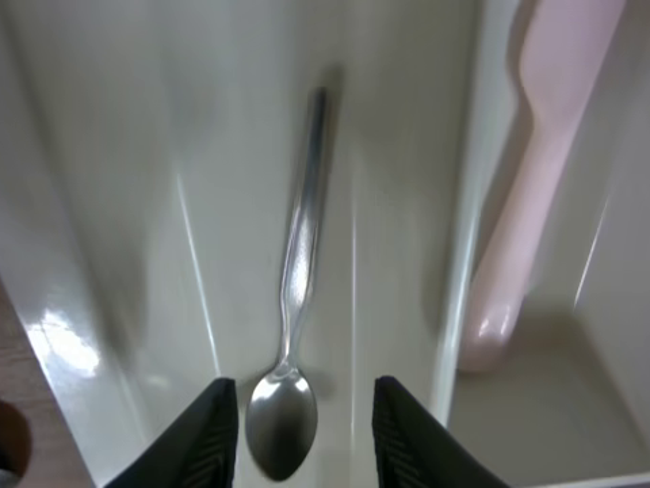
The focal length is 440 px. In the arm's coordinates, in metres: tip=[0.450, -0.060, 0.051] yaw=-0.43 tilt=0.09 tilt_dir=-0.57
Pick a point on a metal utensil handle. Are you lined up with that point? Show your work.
Metal utensil handle: at (297, 282)
Going straight down, the gripper lands at: (291, 273)
Offset right in the picture ≈ 0.002 m
Offset up in the picture ≈ -0.004 m
Picture right, in the arm's axes = (cos(yaw), sin(yaw)) = (cos(-0.43), sin(-0.43)) = (0.909, -0.417)
Picture up, in the arm's axes = (-sin(yaw), cos(yaw)) = (0.417, 0.909)
Move = offset right × picture right + offset up × picture up = 0.002 × (0.909, -0.417) + (-0.004) × (0.417, 0.909) = (0.000, -0.004) m
Goal = tip + move = (0.450, -0.060) + (0.000, -0.004) = (0.450, -0.064) m
Distance to move = √(0.000² + (-0.004)²) = 0.004 m
Lined up (within 0.02 m)? 0.004 < 0.02, so yes
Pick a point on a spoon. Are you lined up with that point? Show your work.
Spoon: at (282, 407)
Going straight down, the gripper lands at: (291, 273)
Offset right in the picture ≈ -0.004 m
Offset up in the picture ≈ -0.056 m
Picture right, in the arm's axes = (cos(yaw), sin(yaw)) = (cos(-0.43), sin(-0.43)) = (0.909, -0.417)
Picture up, in the arm's axes = (-sin(yaw), cos(yaw)) = (0.417, 0.909)
Move = offset right × picture right + offset up × picture up = -0.004 × (0.909, -0.417) + (-0.056) × (0.417, 0.909) = (-0.027, -0.049) m
Goal = tip + move = (0.450, -0.060) + (-0.027, -0.049) = (0.423, -0.109) m
Distance to move = √((-0.027)² + (-0.049)²) = 0.056 m
Lined up (within 0.02 m)? 0.056 ≥ 0.02, so no
